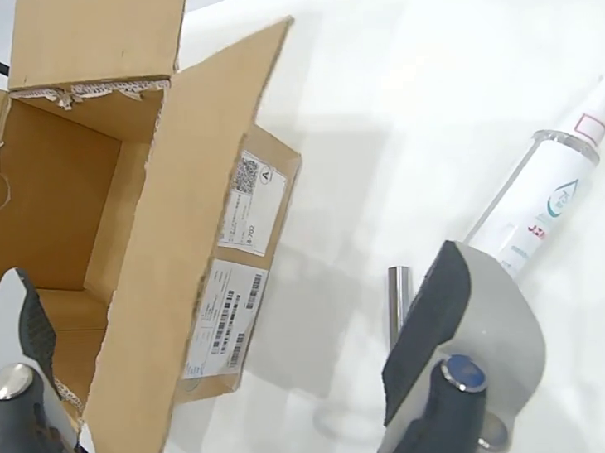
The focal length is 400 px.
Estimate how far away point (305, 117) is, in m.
0.379
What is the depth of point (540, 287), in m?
0.245
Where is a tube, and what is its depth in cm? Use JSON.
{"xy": [544, 191], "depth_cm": 21.8}
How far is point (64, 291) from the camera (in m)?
0.519
